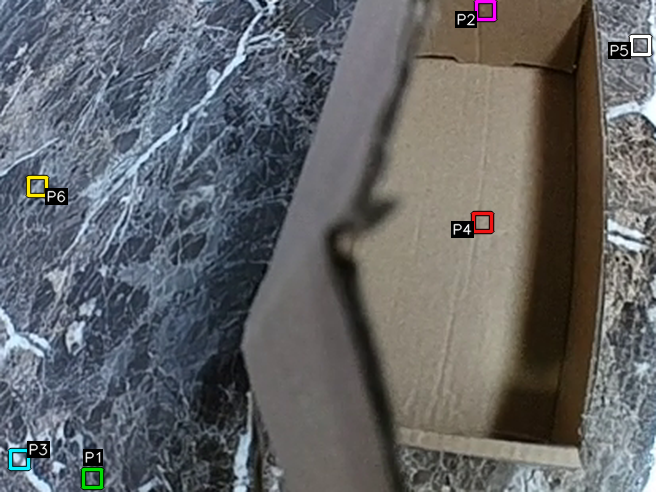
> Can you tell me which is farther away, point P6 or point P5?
Point P6
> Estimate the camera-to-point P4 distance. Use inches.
About 8.4 in
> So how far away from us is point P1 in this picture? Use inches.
About 8.1 in
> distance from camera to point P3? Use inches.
About 8.5 in
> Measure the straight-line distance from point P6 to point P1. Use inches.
About 6.8 in
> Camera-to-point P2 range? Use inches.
About 8.6 in
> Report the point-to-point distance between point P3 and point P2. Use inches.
About 11.7 in
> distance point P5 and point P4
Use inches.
About 5.3 in
